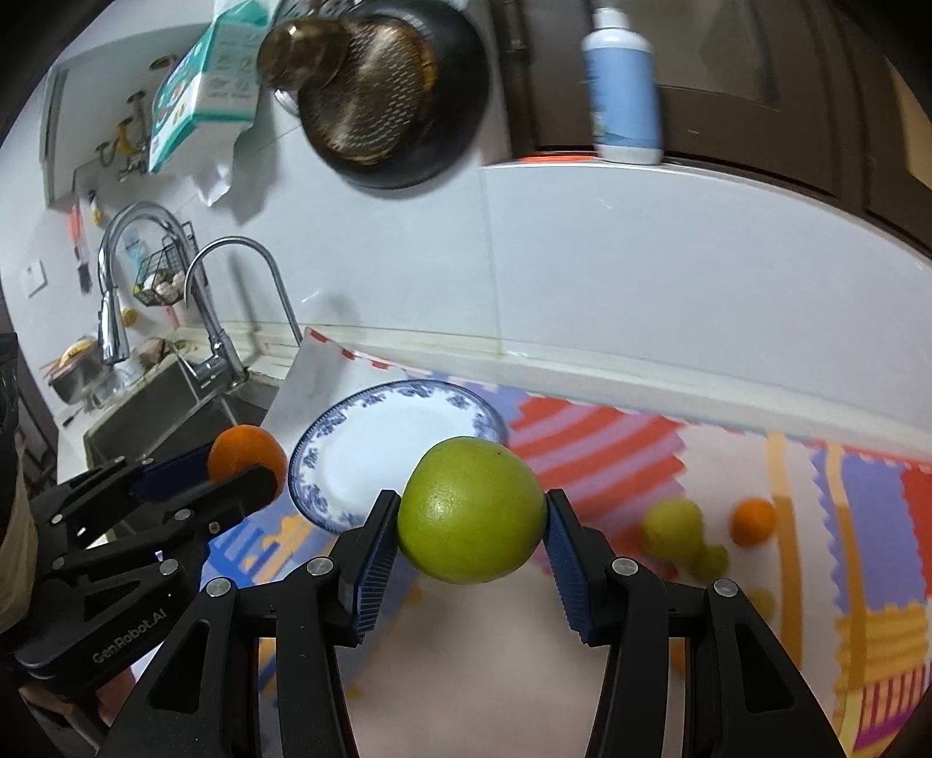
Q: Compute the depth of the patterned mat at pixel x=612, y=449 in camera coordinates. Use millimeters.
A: Roughly 320 mm from the viewpoint.
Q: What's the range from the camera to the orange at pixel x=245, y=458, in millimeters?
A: Around 140 mm.
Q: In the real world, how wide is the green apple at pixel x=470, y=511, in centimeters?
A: 4.2 cm, roughly.
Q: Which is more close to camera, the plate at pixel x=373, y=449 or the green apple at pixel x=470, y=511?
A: The green apple is closer to the camera.
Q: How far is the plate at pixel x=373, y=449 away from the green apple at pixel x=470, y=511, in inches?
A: 11.3 in or so.
